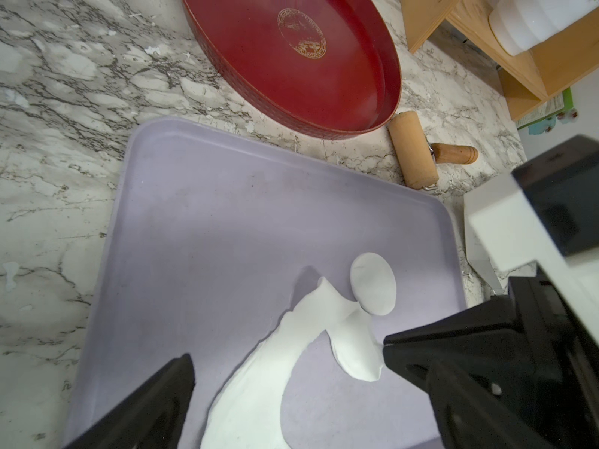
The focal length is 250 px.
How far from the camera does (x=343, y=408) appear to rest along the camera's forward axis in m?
0.218

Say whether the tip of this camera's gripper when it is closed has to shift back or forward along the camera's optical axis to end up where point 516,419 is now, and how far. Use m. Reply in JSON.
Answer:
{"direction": "back", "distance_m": 0.032}

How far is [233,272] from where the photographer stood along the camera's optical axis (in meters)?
0.210

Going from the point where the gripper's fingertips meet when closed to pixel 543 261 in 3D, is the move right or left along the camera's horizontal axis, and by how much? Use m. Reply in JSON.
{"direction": "right", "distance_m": 0.068}

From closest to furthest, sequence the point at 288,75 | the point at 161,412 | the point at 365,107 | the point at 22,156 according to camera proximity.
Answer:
the point at 161,412, the point at 22,156, the point at 288,75, the point at 365,107

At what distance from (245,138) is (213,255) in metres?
0.105

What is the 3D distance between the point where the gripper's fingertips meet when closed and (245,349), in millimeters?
120

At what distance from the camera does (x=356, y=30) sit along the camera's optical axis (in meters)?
0.394

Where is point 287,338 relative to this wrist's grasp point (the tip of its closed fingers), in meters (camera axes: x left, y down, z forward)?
(0.014, 0.039, 0.120)

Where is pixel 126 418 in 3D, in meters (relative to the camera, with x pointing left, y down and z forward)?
(0.046, 0.048, 0.067)

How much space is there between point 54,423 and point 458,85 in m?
0.712

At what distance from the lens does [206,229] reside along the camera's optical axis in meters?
0.211

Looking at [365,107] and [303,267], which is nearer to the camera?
[303,267]

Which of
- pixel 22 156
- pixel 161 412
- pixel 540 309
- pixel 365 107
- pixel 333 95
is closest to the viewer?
pixel 161 412

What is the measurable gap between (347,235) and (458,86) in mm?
468

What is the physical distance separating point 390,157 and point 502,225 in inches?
11.70

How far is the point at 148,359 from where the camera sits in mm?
170

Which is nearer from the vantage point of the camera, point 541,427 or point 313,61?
point 541,427

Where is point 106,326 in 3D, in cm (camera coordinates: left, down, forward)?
(12.3, 6.2, 16.5)

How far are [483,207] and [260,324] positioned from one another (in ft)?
0.588

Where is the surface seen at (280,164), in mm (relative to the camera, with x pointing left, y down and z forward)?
(19, -57, 260)

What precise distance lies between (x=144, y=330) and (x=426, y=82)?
1.780ft

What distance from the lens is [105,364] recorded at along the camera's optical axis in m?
0.160

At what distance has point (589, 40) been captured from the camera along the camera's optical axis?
48.6cm

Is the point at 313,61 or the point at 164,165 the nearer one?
the point at 164,165

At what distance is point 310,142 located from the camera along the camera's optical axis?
291 millimetres

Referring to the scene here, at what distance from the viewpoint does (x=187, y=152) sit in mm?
221
